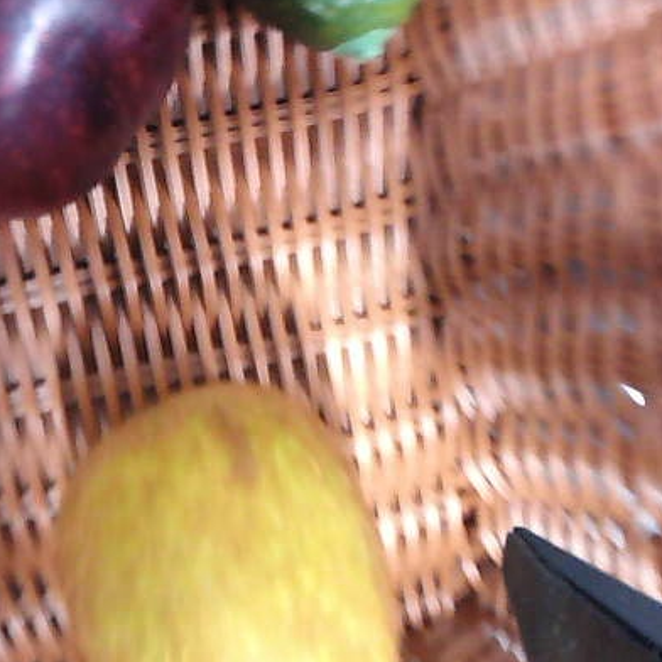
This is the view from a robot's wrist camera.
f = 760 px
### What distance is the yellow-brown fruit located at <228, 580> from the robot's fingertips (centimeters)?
0.5cm

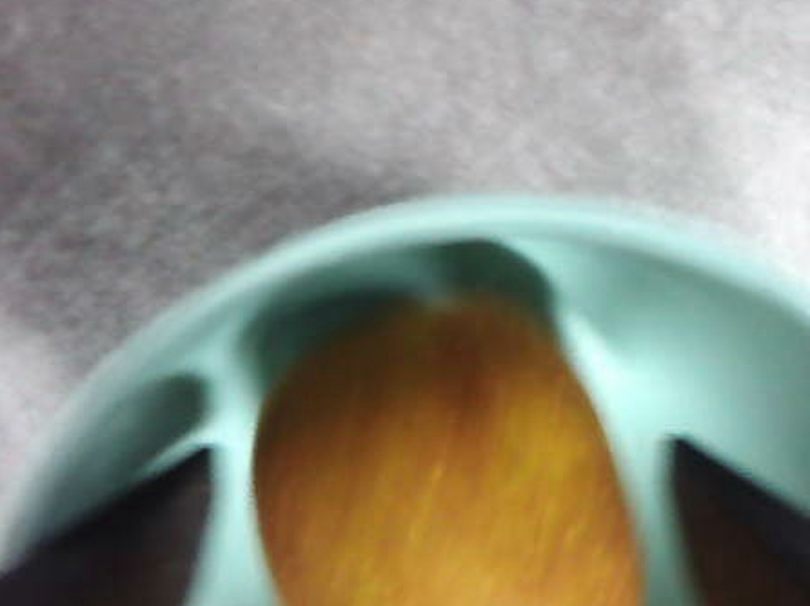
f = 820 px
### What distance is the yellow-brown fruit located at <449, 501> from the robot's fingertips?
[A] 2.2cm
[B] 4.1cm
[A] 2.2cm

